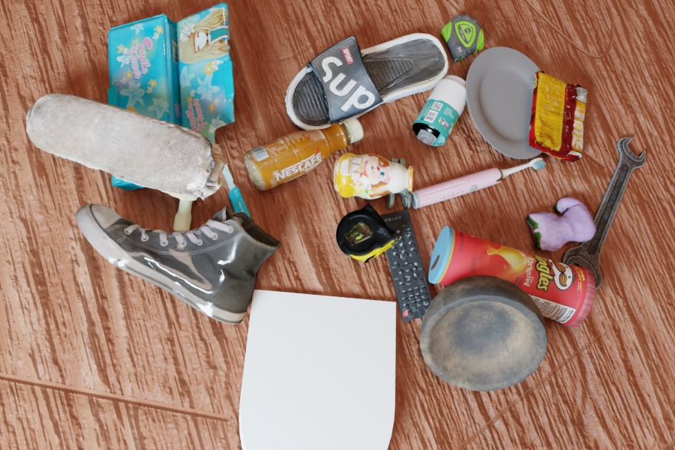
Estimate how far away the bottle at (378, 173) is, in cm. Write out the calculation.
Edges: (333, 174), (412, 180)
True span parallel to the image plane ≈ 11.0 cm
Span in pixels = sqrt((412 - 333)^2 + (180 - 174)^2) = 79 px
Focal length ≈ 690 px
Distance = focal length * true span / span in pixels = 690 * 11.0 / 79 = 96.1 cm
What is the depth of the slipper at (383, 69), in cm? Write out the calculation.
Edges: (285, 102), (442, 44)
True span parallel to the image plane ≈ 24.3 cm
Span in pixels = sqrt((442 - 285)^2 + (102 - 44)^2) = 167 px
Distance = focal length * true span / span in pixels = 690 * 24.3 / 167 = 100.4 cm
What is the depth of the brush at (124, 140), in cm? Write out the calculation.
Edges: (26, 112), (220, 177)
True span parallel to the image plane ≈ 25.0 cm
Span in pixels = sqrt((220 - 26)^2 + (177 - 112)^2) = 205 px
Distance = focal length * true span / span in pixels = 690 * 25.0 / 205 = 84.1 cm
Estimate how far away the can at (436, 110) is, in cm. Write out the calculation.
Edges: (460, 77), (423, 143)
True span parallel to the image plane ≈ 11.1 cm
Span in pixels = sqrt((460 - 423)^2 + (143 - 77)^2) = 76 px
Distance = focal length * true span / span in pixels = 690 * 11.1 / 76 = 100.8 cm
